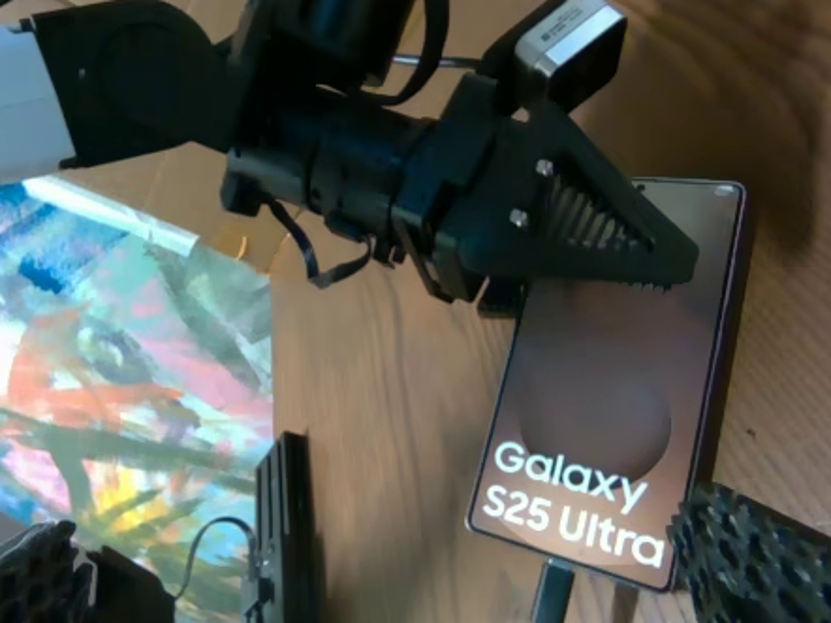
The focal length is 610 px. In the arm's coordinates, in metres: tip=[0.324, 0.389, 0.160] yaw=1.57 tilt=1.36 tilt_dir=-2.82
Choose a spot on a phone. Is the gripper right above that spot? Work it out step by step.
Phone: pixel (606, 426)
Spot straight below the gripper: below the picture
Error right in the picture: about -0.030 m
Error up in the picture: about 0.096 m
Picture right, in the arm's axes = (cos(yaw), sin(yaw)) = (cos(1.57), sin(1.57)) = (0.001, 1.000)
Picture up, in the arm's axes = (-sin(yaw), cos(yaw)) = (-1.000, 0.001)
Move = error right * picture right + error up * picture up = -0.030 * (0.001, 1.000) + 0.096 * (-1.000, 0.001) = (-0.096, -0.030) m
Target = tip + move = (0.324, 0.389) + (-0.096, -0.030) = (0.228, 0.359) m
Distance to move = sqrt((-0.096)^2 + (-0.030)^2) = 0.101 m
Lined up (within 0.02 m)? 0.101 >= 0.02, so no
